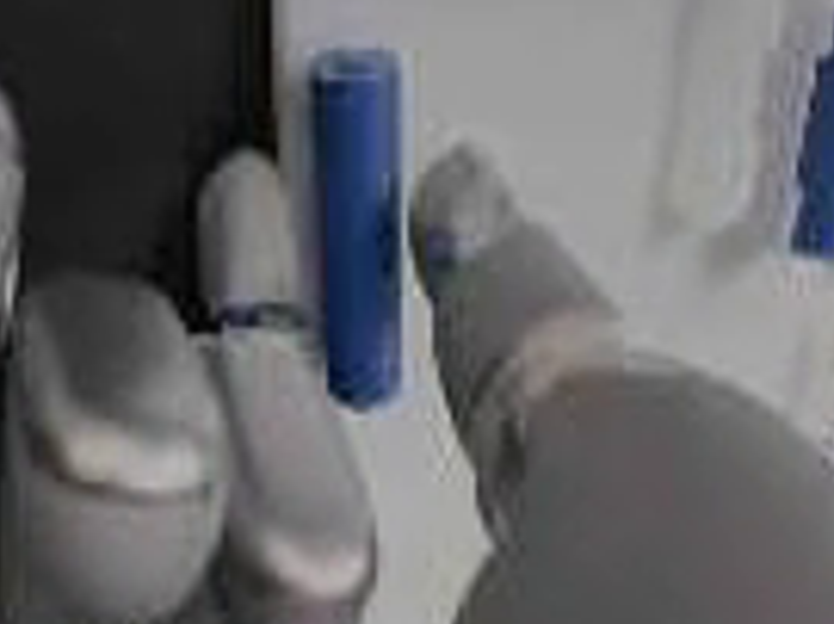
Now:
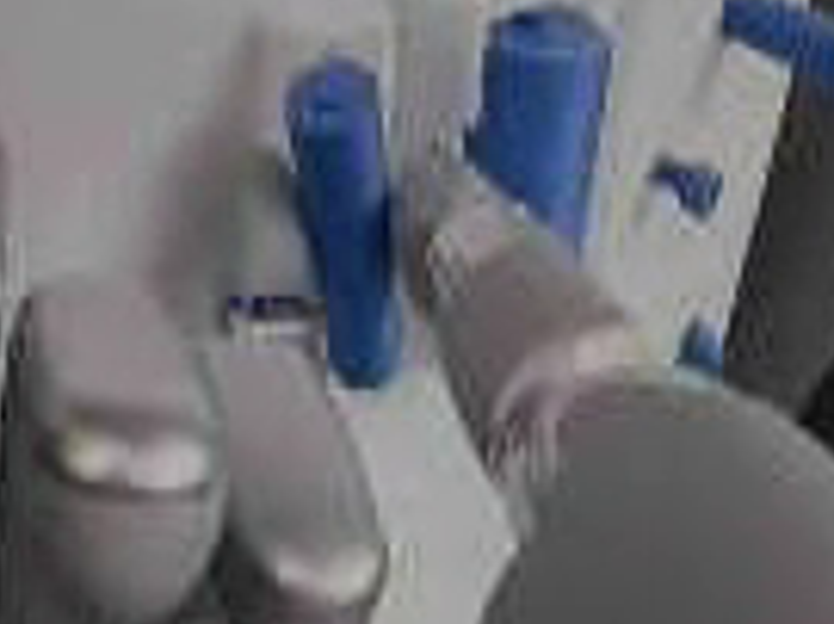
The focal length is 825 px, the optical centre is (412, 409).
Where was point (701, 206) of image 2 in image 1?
out of view
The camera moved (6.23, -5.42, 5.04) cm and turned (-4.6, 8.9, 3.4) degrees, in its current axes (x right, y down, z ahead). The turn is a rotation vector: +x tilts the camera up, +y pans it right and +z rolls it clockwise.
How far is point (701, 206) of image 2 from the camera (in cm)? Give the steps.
Same point in image 1: out of view, so can't triangulate
Depth: about 24.1 cm
